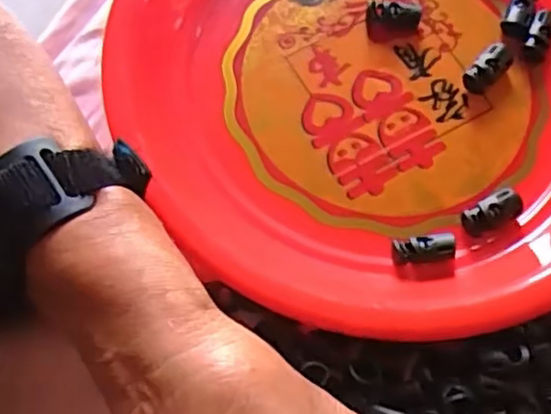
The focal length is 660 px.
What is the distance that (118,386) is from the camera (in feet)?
0.717

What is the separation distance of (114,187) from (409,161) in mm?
139

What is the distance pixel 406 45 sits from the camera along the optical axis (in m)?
0.333

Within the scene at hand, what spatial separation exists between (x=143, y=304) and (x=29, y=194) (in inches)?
2.37

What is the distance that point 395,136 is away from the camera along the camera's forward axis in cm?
31.6

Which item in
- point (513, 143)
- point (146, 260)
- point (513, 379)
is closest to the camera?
point (146, 260)

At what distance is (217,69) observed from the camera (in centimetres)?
32.7

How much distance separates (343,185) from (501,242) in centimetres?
7.6

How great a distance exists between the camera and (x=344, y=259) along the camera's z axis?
0.296 meters

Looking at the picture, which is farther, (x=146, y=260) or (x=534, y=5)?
(x=534, y=5)

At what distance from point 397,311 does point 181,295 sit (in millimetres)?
95

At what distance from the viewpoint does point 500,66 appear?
1.067 feet

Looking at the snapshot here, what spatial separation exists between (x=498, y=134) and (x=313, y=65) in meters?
0.095

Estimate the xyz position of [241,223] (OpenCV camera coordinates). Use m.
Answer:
(-0.015, 0.007, 0.292)

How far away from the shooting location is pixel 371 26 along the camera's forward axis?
1.094ft

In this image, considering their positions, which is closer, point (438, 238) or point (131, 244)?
point (131, 244)

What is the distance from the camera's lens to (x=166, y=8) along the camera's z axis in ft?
1.074

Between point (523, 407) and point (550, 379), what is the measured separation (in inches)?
0.62

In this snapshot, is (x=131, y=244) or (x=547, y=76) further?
(x=547, y=76)

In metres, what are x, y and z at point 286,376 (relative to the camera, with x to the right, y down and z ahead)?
(0.003, 0.054, 0.209)

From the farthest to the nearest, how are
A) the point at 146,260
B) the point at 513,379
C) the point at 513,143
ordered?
the point at 513,143, the point at 513,379, the point at 146,260

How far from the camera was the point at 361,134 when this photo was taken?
0.315 m

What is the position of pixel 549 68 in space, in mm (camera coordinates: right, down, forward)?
(140, -70, 338)
